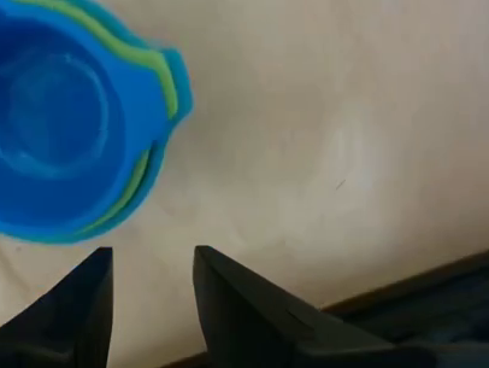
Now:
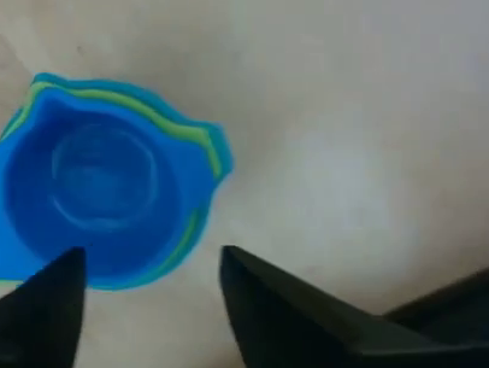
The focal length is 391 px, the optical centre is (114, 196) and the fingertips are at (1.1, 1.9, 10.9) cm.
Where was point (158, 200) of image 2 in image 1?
[106, 144]
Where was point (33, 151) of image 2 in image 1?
out of view
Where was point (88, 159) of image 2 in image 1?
[31, 88]
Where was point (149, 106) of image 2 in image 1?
[98, 20]
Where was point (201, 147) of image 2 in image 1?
[155, 74]
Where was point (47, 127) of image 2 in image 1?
out of view
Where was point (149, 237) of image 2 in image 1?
[92, 186]
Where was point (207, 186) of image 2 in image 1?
[160, 124]
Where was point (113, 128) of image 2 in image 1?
[60, 52]
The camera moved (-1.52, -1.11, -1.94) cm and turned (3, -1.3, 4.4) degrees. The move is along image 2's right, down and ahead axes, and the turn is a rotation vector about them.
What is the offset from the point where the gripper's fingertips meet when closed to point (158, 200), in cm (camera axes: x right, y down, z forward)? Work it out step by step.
In image 1: (106, 144)
Lens distortion: small
With the camera's turn undone = (106, 144) rotated by (-3, 1.3, -4.4) degrees = (112, 165)
Parallax in x = 112 - 158 = -46 px
Pixels from centre = 112 - 114 = -2 px
Depth = (focal length × move right - pixels from centre × move ahead) / parallax = (391 × (-1.52) - (-2) × (-1.94)) / (-46) = (-594.32 - 3.88) / (-46) = -598.2 / (-46) = 13.0 cm
Right of the camera = (x - centre x) × depth / focal length = (158 - 114) × 13.0 / 391 = 1.5 cm
Down from the camera = (y - centre y) × depth / focal length = (200 - 196) × 13.0 / 391 = 0.1 cm
From the fingertips = (right, down, depth) - fingertips = (1.5, 0.1, 13.0) - (1.1, 1.9, 10.9) = (0.4, -1.8, 2.1) cm
Between the fingers? no
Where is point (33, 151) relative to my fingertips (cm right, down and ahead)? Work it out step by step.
In image 1: out of view, so can't triangulate
Depth by eye ≈ 12.9 cm
Right of the camera = (x - centre x) × depth / focal length = (33 - 114) × 12.9 / 391 = -2.7 cm
Down from the camera = (y - centre y) × depth / focal length = (151 - 196) × 12.9 / 391 = -1.5 cm
From the fingertips = (right, down, depth) - fingertips = (-2.7, -1.5, 12.9) - (1.1, 1.9, 10.9) = (-3.8, -3.4, 2.0) cm
Between the fingers? no
